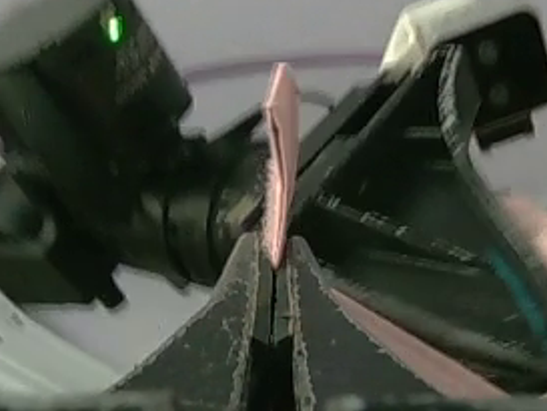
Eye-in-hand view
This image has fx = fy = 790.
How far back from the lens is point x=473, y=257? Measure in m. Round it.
0.18 metres or so.
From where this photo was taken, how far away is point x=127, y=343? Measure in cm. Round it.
It's roughly 90 centimetres from the lens.
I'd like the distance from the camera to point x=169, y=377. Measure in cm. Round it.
It's roughly 8 centimetres from the lens.
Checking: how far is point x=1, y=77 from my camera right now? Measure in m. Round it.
That's 0.25 metres.
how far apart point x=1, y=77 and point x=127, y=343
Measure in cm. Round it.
It's about 69 centimetres.
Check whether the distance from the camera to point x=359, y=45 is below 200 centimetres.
yes
